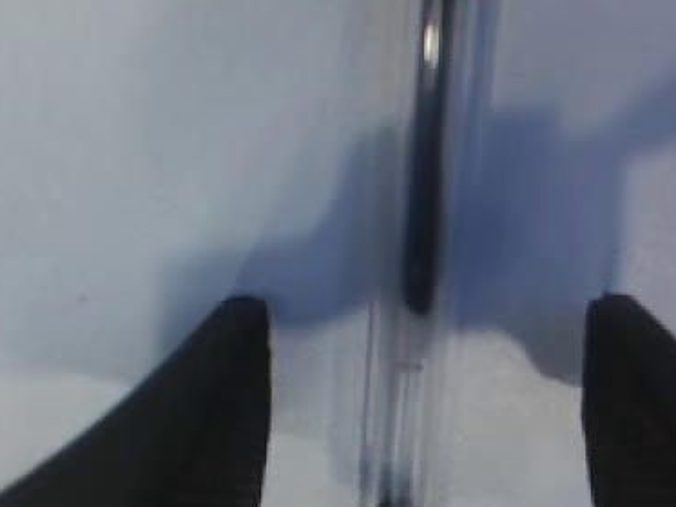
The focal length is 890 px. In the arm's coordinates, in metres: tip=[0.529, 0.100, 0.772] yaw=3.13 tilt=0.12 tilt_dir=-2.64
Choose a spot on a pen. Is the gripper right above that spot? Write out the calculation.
Pen: pixel (428, 176)
Going straight down, the gripper lands at: (427, 361)
Gap right in the picture: about 0.000 m
Gap up in the picture: about 0.027 m
Picture right, in the arm's axes = (cos(yaw), sin(yaw)) = (cos(3.13), sin(3.13)) = (-1.000, 0.012)
Picture up, in the arm's axes = (-sin(yaw), cos(yaw)) = (-0.012, -1.000)
Move = gap right * picture right + gap up * picture up = 0.000 * (-1.000, 0.012) + 0.027 * (-0.012, -1.000) = (0.000, -0.027) m
Target = tip + move = (0.529, 0.100) + (0.000, -0.027) = (0.529, 0.073) m
Distance to move = sqrt(0.000^2 + (-0.027)^2) = 0.027 m
Lined up (within 0.02 m)? 0.027 >= 0.02, so no
